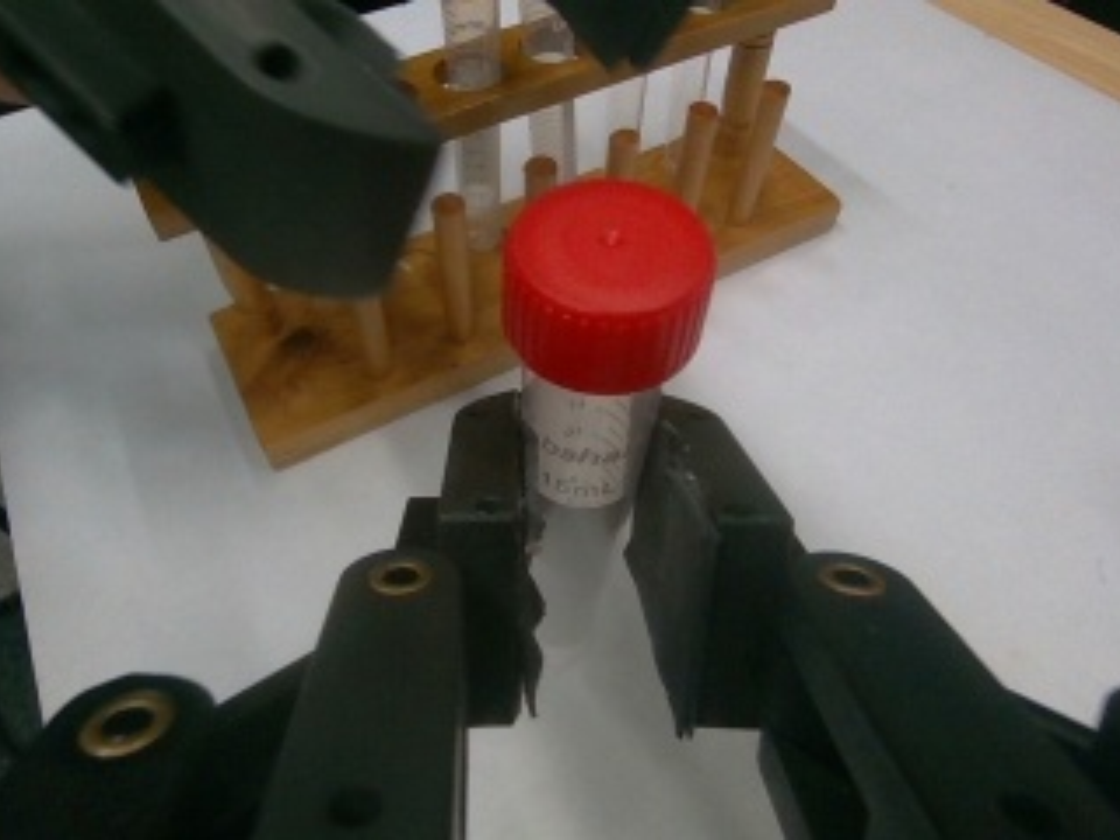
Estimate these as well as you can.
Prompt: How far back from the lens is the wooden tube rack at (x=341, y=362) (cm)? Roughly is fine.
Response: 26

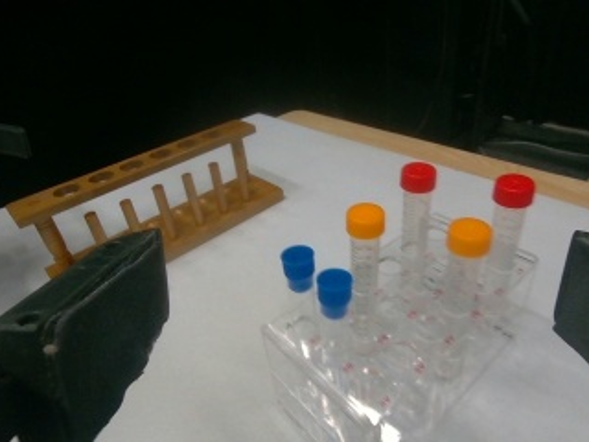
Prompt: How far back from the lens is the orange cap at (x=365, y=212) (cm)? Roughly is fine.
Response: 21

